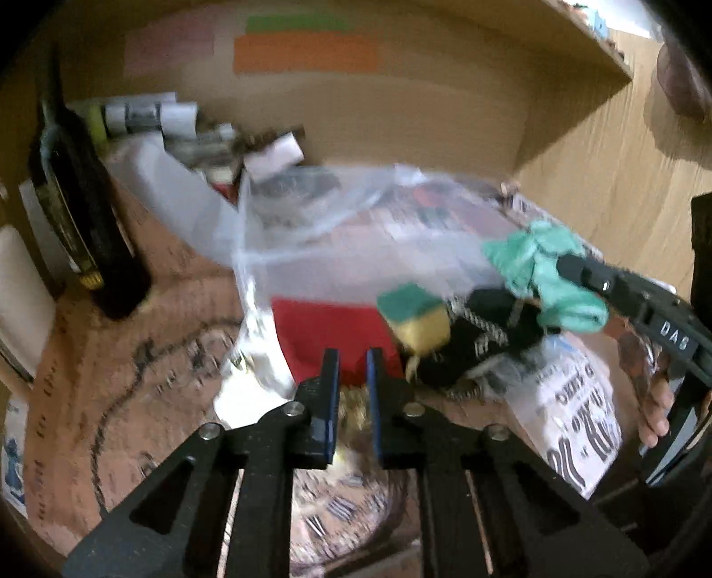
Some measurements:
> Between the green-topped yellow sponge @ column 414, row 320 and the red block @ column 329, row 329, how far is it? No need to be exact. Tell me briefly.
Straight line: 5 cm.
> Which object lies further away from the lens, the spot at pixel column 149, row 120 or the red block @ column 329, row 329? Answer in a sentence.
The spot at pixel column 149, row 120, it's more distant.
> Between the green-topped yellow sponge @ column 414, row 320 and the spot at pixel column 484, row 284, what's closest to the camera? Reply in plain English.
The green-topped yellow sponge @ column 414, row 320, by the look of it.
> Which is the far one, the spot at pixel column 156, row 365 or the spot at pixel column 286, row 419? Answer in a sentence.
The spot at pixel column 156, row 365 is more distant.
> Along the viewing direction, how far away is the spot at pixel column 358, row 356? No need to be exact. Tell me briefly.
Approximately 14 cm.
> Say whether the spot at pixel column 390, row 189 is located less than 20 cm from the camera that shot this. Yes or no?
no
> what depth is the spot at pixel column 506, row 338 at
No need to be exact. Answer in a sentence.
I'd say 15 cm.
